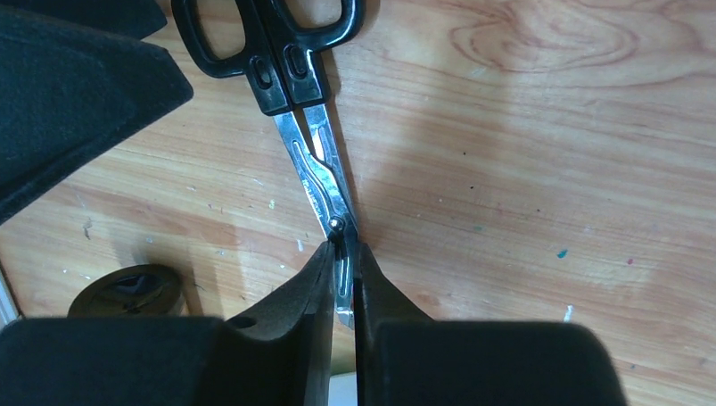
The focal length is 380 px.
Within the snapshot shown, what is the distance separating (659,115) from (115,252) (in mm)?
229

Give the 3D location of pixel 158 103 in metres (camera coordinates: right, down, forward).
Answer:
(-0.044, -0.022, 0.084)

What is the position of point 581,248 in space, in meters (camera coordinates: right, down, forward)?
(0.075, 0.015, 0.126)

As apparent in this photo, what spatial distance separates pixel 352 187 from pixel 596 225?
8.1 cm

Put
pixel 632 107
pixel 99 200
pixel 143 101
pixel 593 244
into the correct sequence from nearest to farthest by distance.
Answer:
pixel 143 101 → pixel 632 107 → pixel 593 244 → pixel 99 200

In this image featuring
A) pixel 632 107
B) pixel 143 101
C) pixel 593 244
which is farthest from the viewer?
pixel 593 244

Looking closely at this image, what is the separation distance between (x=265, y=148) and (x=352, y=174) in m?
0.03

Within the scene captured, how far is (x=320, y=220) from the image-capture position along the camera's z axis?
0.478ft

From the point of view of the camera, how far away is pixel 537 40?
0.10 m

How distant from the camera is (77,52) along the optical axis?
7.2 centimetres

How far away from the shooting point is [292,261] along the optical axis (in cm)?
16.4

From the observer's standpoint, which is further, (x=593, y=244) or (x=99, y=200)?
(x=99, y=200)

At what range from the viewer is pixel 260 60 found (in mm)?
119

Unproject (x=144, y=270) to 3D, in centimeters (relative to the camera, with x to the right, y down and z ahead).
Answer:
(-10.3, 3.3, 18.4)

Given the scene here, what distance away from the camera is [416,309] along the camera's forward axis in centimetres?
8.5

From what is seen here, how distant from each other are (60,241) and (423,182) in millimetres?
196

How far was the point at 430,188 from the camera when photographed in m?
0.13

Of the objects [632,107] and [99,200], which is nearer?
[632,107]

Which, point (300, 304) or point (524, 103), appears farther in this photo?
point (524, 103)

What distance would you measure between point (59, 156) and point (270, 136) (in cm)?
6.8

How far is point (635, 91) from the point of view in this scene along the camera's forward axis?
10.0cm

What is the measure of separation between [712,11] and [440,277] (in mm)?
108

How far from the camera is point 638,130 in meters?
0.10
